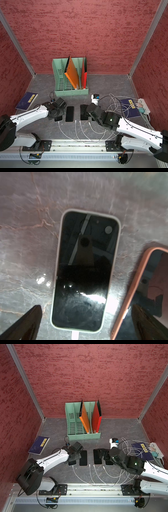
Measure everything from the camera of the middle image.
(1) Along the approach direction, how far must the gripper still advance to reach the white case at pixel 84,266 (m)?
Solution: Estimated 0.040 meters.
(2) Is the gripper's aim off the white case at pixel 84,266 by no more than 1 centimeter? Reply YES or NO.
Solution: NO.
